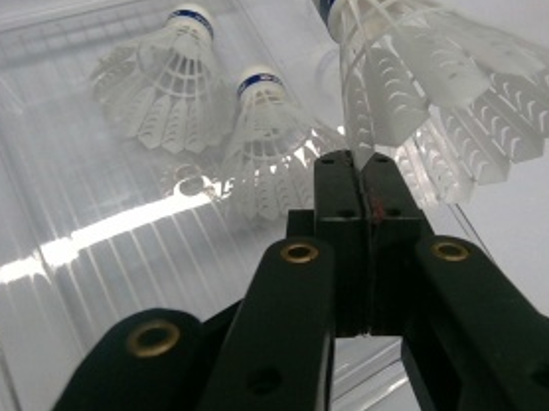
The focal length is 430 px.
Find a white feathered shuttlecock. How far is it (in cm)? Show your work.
Location: (279, 141)
Opposite edges: (238, 209), (297, 104)
Span in the image = √((297 − 238)² + (209 − 104)²) = 120 px
Physical span ≈ 6.2 cm
Depth = focal length × physical span ÷ span in the image = 430 × 6.2 ÷ 120 = 22.2 cm
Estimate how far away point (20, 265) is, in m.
0.20
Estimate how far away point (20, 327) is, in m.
0.19
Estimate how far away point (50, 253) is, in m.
0.20
